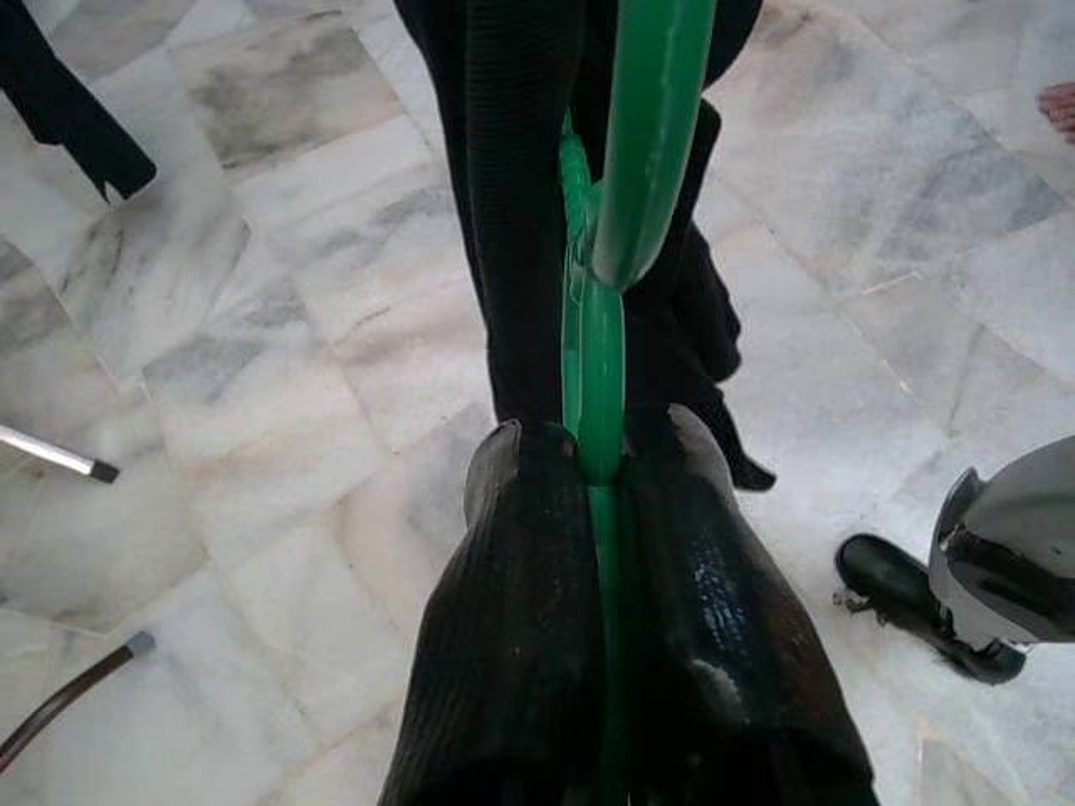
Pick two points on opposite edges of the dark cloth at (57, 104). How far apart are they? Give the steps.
Real size: about 9.3 cm
Edges: (29, 128), (81, 85)
Apparent size = sqrt((81 - 29)^2 + (128 - 85)^2) = 67 px
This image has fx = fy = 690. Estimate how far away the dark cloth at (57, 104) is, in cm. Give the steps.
Depth = focal length * real size / apparent size = 690 * 9.3 / 67 = 95.8 cm
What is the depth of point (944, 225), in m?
0.909
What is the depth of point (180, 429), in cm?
92.3
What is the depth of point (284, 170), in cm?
105.1
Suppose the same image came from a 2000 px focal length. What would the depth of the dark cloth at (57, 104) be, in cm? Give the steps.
Depth = focal length * real size / apparent size = 2000 * 9.3 / 67 = 277.6 cm
